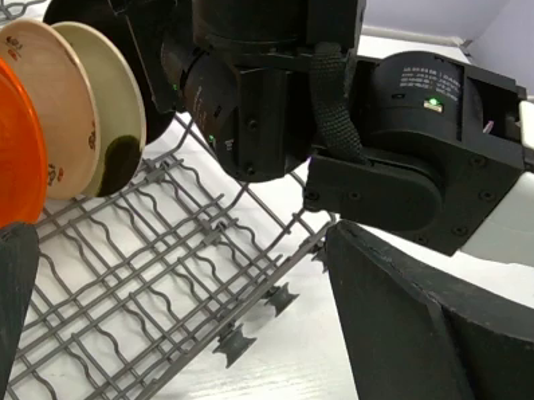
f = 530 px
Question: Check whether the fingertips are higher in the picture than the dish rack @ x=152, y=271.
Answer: yes

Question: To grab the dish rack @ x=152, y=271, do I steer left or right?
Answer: left

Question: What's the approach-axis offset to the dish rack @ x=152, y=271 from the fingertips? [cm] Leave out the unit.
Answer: 14.1

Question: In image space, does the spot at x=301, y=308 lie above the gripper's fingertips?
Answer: no

